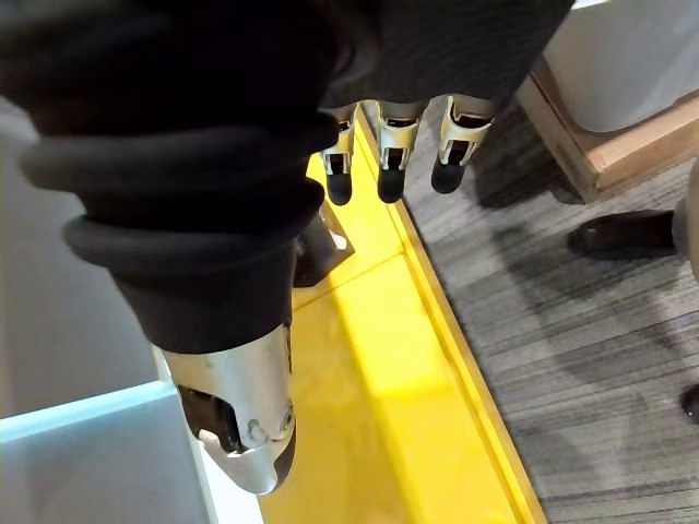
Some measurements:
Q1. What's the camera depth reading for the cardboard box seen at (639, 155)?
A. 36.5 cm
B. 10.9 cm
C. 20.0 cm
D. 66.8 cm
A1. A

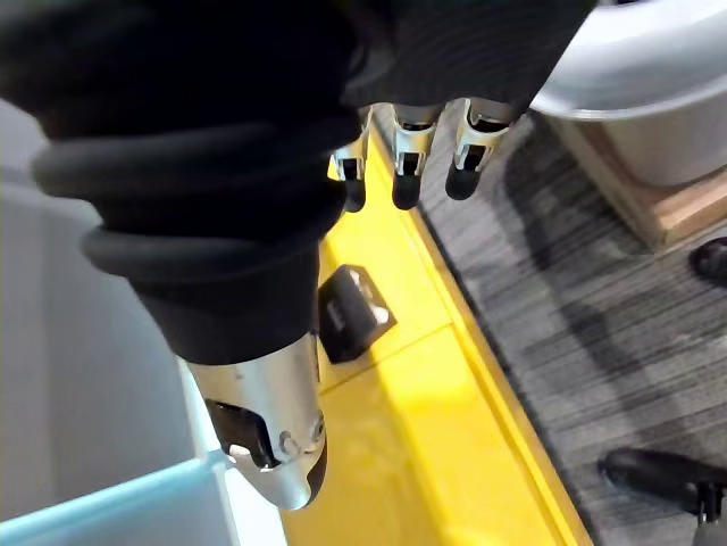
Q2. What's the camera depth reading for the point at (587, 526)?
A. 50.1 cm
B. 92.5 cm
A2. A

